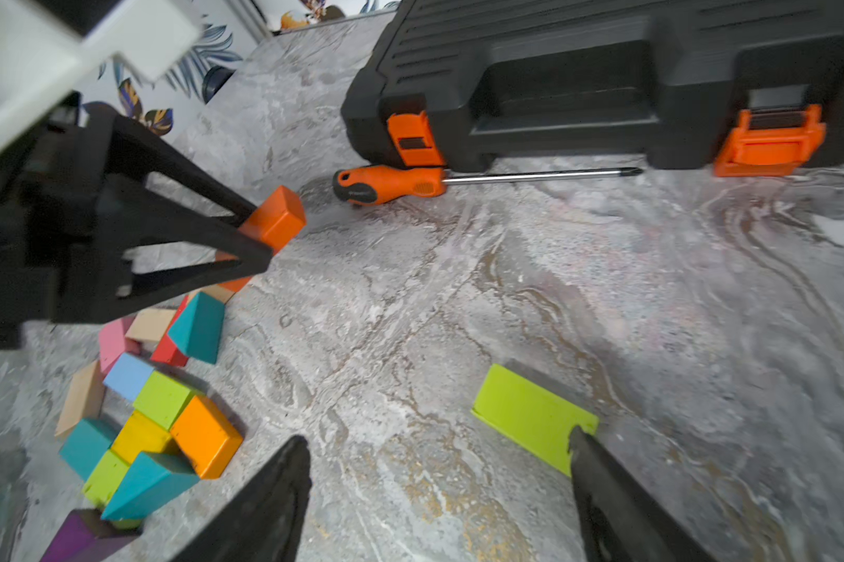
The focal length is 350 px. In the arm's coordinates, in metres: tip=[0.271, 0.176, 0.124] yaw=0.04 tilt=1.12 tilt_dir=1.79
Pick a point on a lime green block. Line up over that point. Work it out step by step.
Lime green block: at (522, 409)
Spot straight below the gripper: (517, 490)
Error right in the image ≈ 0.009 m
Error up in the image ≈ 0.033 m
Image right, in the arm's axes = (cos(yaw), sin(yaw)) = (cos(0.04), sin(0.04)) = (0.999, 0.040)
Image up, in the arm's axes = (-sin(yaw), cos(yaw)) = (-0.040, 0.999)
Move = error right × image right + error up × image up = 0.009 × (0.999, 0.040) + 0.033 × (-0.040, 0.999) = (0.008, 0.033) m
Target = tip + move = (0.271, 0.176) + (0.008, 0.033) = (0.279, 0.209) m
Distance to move = √(0.008² + 0.033²) = 0.034 m
Lined up before the move (within 0.02 m)? 0.034 ≥ 0.02, so no
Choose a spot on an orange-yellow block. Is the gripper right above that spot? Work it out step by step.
Orange-yellow block: at (209, 440)
Spot straight below the gripper: (517, 490)
Error right in the image ≈ -0.216 m
Error up in the image ≈ 0.030 m
Image right, in the arm's axes = (cos(yaw), sin(yaw)) = (cos(0.04), sin(0.04)) = (0.999, 0.040)
Image up, in the arm's axes = (-sin(yaw), cos(yaw)) = (-0.040, 0.999)
Move = error right × image right + error up × image up = -0.216 × (0.999, 0.040) + 0.030 × (-0.040, 0.999) = (-0.217, 0.021) m
Target = tip + move = (0.271, 0.176) + (-0.217, 0.021) = (0.054, 0.197) m
Distance to move = √((-0.217)² + 0.021²) = 0.218 m
Lined up (within 0.02 m)? 0.218 ≥ 0.02, so no
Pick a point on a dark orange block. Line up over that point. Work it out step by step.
Dark orange block: at (167, 353)
Spot straight below the gripper: (517, 490)
Error right in the image ≈ -0.300 m
Error up in the image ≈ 0.099 m
Image right, in the arm's axes = (cos(yaw), sin(yaw)) = (cos(0.04), sin(0.04)) = (0.999, 0.040)
Image up, in the arm's axes = (-sin(yaw), cos(yaw)) = (-0.040, 0.999)
Move = error right × image right + error up × image up = -0.300 × (0.999, 0.040) + 0.099 × (-0.040, 0.999) = (-0.304, 0.087) m
Target = tip + move = (0.271, 0.176) + (-0.304, 0.087) = (-0.033, 0.263) m
Distance to move = √((-0.304)² + 0.087²) = 0.316 m
Lined up before the move (within 0.02 m)? 0.316 ≥ 0.02, so no
